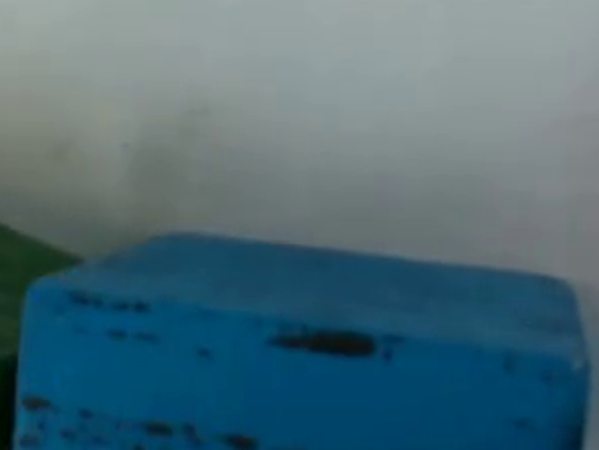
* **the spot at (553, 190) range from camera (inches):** 6
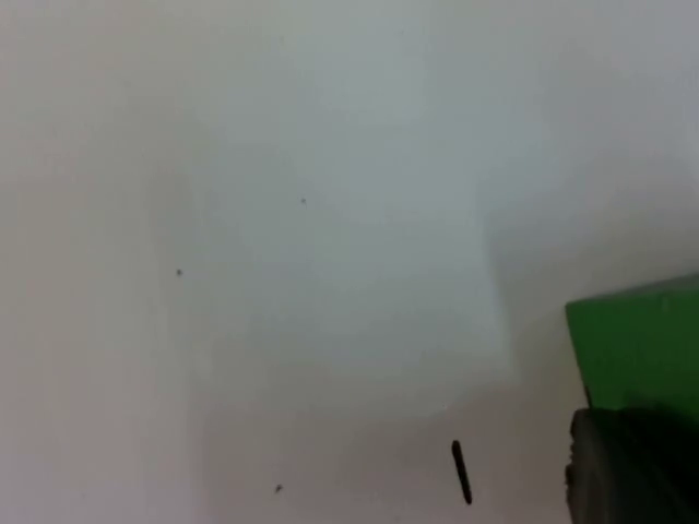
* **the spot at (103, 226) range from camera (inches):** 5
